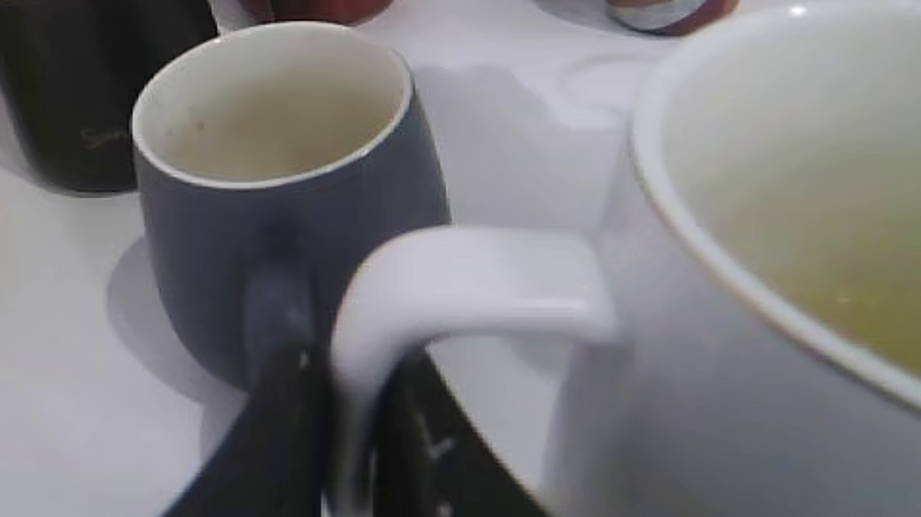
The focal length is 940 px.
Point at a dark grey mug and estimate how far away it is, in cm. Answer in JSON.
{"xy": [287, 185], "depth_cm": 23.2}
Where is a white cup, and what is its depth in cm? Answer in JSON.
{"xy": [752, 369], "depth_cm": 8.4}
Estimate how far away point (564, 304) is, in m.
0.10
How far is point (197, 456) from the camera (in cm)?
26.6
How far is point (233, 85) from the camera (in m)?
0.28
